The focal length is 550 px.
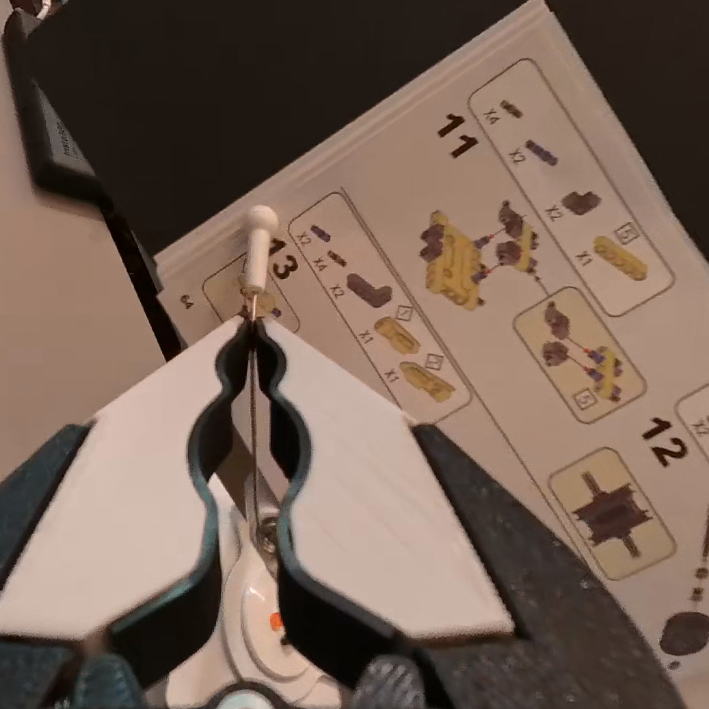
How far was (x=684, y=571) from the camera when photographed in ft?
0.536

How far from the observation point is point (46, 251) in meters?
0.298

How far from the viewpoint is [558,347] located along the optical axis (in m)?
0.160

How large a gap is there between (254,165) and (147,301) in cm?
22.8

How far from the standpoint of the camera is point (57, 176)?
0.311 meters

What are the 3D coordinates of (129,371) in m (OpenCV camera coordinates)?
(-0.135, 0.010, 0.312)

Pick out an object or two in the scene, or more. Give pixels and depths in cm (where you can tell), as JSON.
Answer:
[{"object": "white book stand", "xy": [257, 623], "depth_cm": 29.4}, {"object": "thin metal page-holder wire", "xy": [254, 403]}, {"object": "open instruction booklet", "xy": [598, 360], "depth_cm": 16.0}]

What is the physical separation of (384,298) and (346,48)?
6.9cm

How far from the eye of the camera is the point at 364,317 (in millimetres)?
160

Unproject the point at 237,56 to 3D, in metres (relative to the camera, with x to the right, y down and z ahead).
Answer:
(-0.034, -0.085, 0.156)

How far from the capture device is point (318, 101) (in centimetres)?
15.7

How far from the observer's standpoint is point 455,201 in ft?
0.521

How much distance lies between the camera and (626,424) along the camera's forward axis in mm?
161
